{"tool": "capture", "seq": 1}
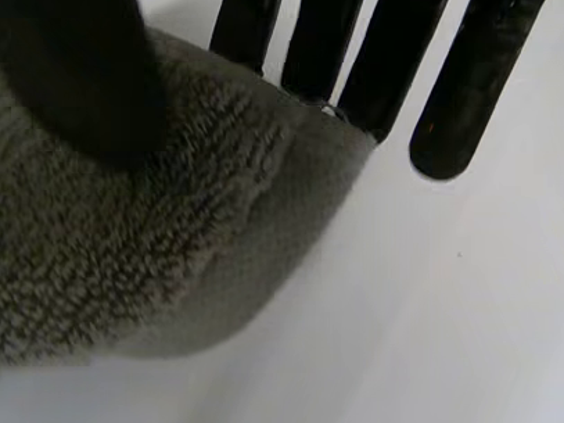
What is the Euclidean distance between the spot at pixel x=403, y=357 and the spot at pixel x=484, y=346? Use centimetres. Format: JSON {"answer_cm": 5.2}
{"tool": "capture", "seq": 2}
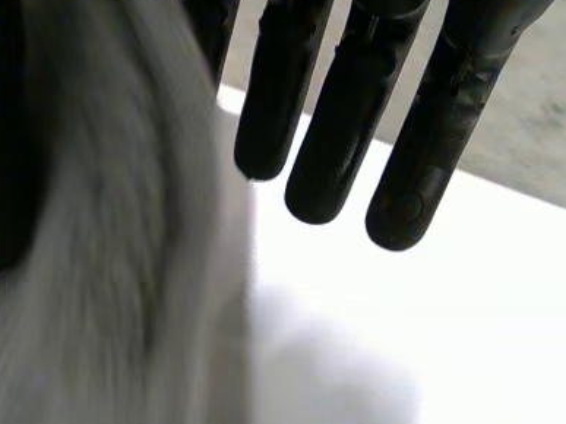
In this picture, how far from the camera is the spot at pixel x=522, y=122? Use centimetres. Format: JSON {"answer_cm": 55.3}
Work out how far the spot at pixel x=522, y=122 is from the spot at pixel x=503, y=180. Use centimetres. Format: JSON {"answer_cm": 5.5}
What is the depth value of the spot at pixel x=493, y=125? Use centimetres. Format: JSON {"answer_cm": 56.3}
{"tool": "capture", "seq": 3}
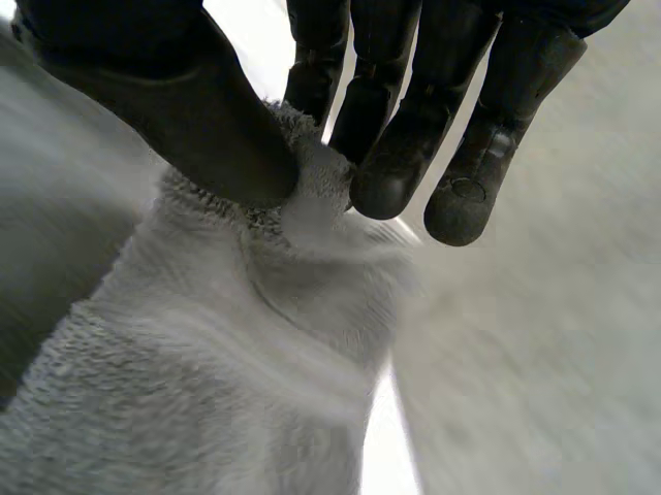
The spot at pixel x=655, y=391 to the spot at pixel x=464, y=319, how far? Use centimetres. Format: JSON {"answer_cm": 22.6}
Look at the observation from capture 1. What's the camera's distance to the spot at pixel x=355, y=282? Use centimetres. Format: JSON {"answer_cm": 21.8}
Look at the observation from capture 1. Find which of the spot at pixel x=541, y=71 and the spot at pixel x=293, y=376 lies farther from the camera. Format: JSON {"answer": "spot at pixel x=541, y=71"}
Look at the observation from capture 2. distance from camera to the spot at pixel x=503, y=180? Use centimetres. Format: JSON {"answer_cm": 56.9}
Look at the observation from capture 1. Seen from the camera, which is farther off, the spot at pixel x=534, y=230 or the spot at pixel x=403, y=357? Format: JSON {"answer": "spot at pixel x=534, y=230"}
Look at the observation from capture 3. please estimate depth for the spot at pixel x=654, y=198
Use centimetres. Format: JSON {"answer_cm": 50.8}
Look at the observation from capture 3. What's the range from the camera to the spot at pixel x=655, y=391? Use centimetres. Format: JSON {"answer_cm": 46.6}
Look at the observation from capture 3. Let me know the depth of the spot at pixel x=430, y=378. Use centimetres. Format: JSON {"answer_cm": 59.0}
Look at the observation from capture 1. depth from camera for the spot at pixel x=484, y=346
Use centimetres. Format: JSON {"answer_cm": 25.6}
